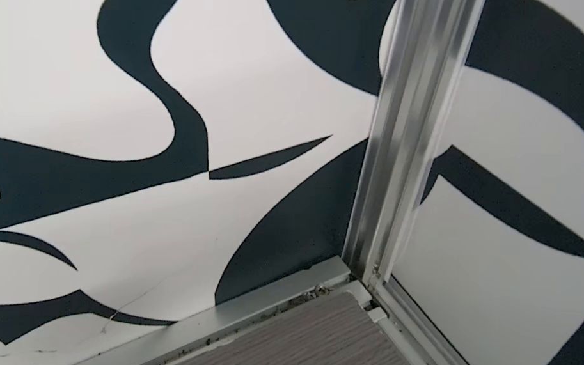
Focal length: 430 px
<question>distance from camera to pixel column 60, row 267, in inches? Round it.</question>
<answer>11in</answer>
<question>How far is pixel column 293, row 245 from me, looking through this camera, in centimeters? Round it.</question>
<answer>41cm</answer>
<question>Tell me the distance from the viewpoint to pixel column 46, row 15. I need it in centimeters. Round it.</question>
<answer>19cm</answer>
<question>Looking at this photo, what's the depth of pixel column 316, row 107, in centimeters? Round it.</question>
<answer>32cm</answer>
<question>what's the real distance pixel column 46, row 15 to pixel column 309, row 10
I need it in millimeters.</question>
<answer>157mm</answer>
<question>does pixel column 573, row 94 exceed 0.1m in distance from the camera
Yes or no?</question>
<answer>yes</answer>
